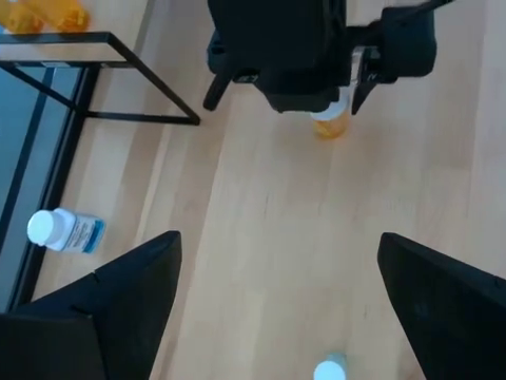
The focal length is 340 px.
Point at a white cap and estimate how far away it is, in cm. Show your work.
Location: (45, 223)
Edge pixels: (37, 242), (52, 212)
Apparent size = sqrt((52 - 37)^2 + (242 - 212)^2) = 34 px
Real size: about 3.9 cm
Depth = focal length * real size / apparent size = 340 * 3.9 / 34 = 39.0 cm
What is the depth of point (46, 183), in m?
0.50
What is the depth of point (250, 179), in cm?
42.1
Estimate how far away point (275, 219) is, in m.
0.40
